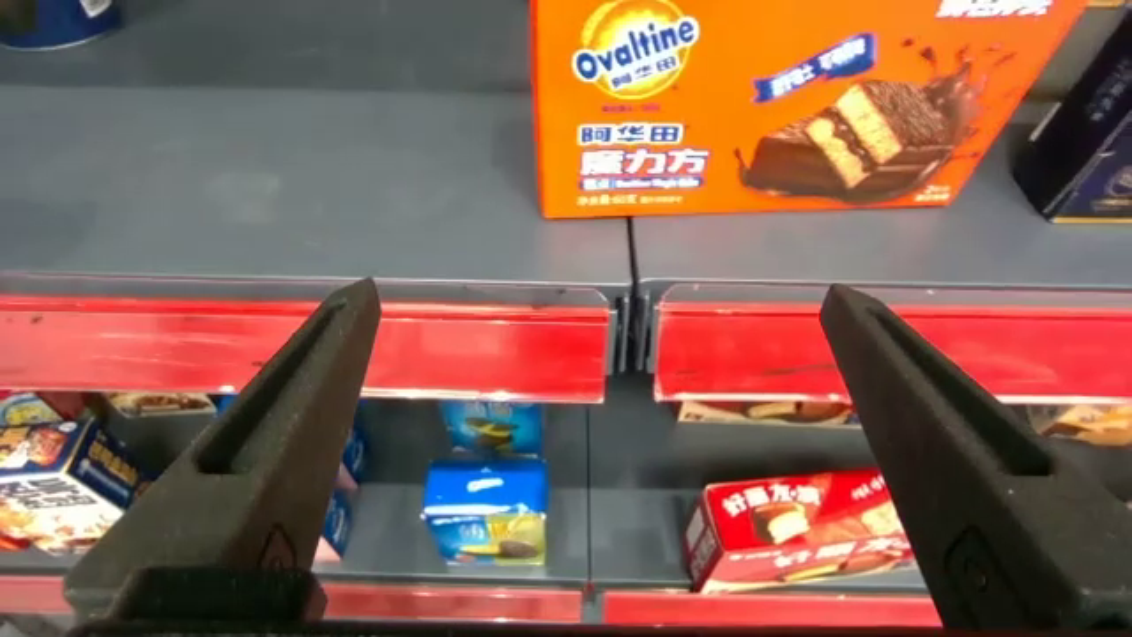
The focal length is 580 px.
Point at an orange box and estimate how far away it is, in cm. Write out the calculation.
Location: (726, 105)
Opposite edges: (536, 108), (1014, 108)
Span in pixels = 1014 - 536 = 478 px
Actual span: about 19.0 cm
Depth = focal length * actual span / span in pixels = 580 * 19.0 / 478 = 23.1 cm
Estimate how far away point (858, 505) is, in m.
0.491
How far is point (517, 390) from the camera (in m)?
0.246
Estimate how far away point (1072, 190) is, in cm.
25.2
